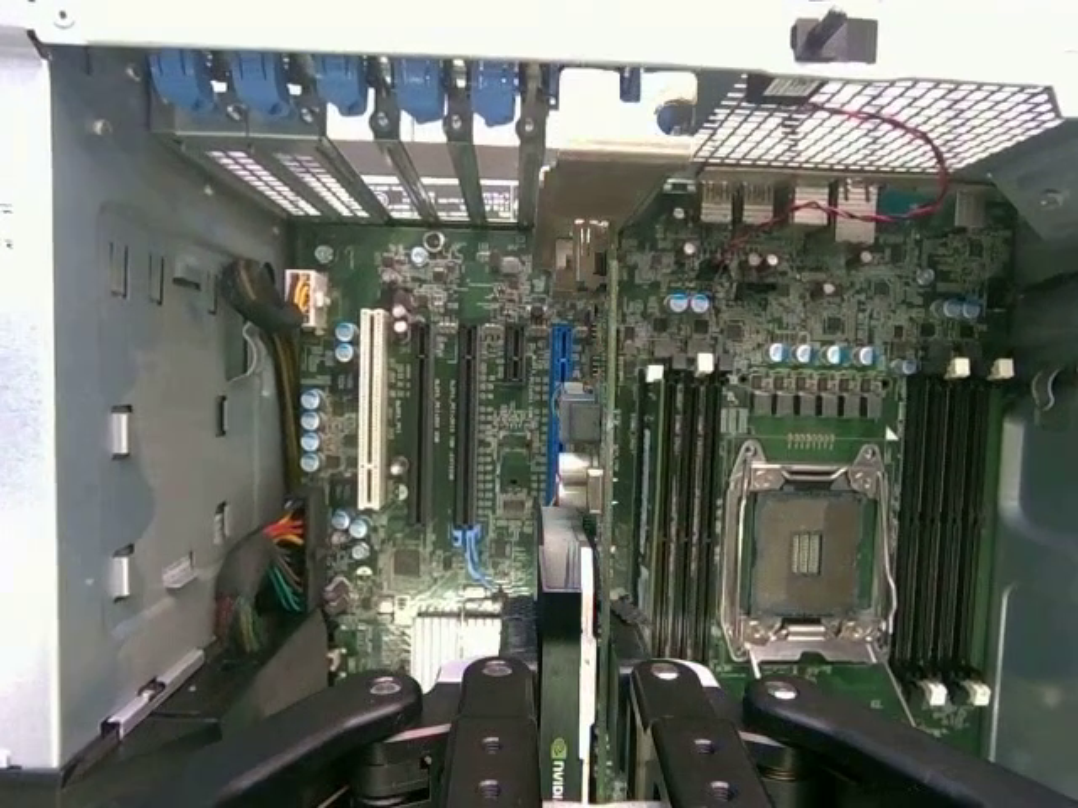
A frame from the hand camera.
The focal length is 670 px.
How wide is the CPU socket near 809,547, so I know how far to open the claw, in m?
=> Close to 0.078 meters.
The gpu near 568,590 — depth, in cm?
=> Looks like 12.8 centimeters.
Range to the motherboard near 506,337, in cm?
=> About 29.5 centimeters.
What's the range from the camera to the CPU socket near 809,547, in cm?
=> 30.4 centimeters from the camera.
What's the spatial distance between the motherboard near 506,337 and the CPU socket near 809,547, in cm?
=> Just about 16.9 centimeters.
